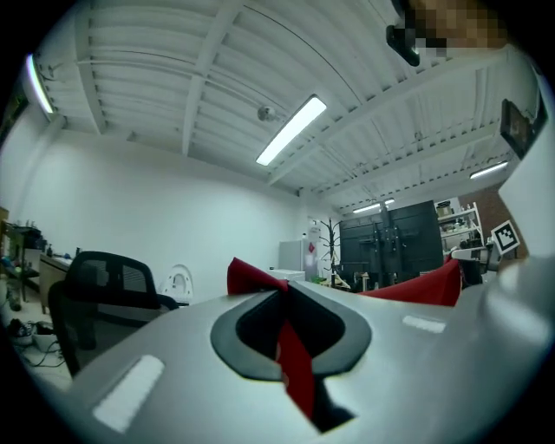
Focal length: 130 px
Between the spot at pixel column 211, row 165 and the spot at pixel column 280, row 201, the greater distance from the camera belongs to the spot at pixel column 280, row 201.
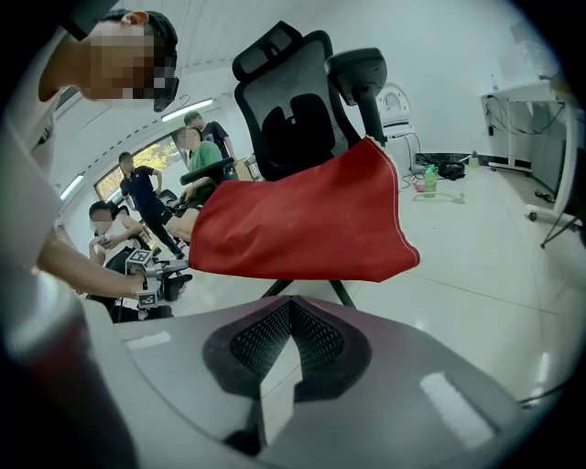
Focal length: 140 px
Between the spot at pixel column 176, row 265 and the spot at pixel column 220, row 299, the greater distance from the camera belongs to the spot at pixel column 220, row 299.
